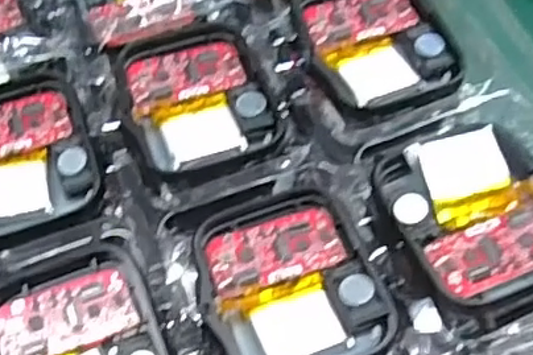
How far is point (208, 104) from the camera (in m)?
0.19
